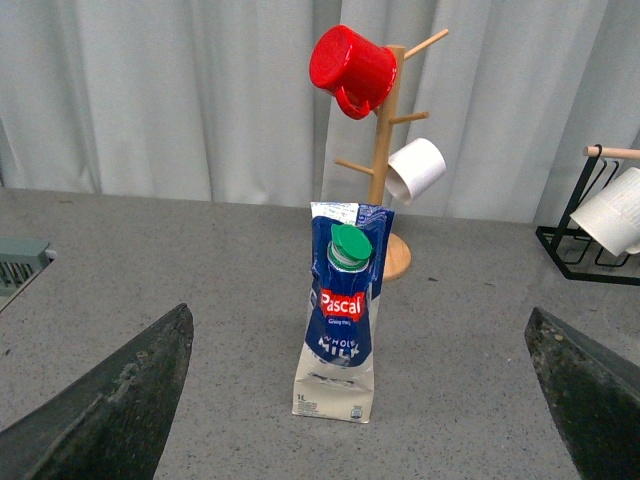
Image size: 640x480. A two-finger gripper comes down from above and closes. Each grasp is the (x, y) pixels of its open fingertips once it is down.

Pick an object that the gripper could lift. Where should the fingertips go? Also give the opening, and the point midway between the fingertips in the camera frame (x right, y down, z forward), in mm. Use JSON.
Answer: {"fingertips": [[295, 262], [399, 271]], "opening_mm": 78, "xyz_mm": [21, 15, 299]}

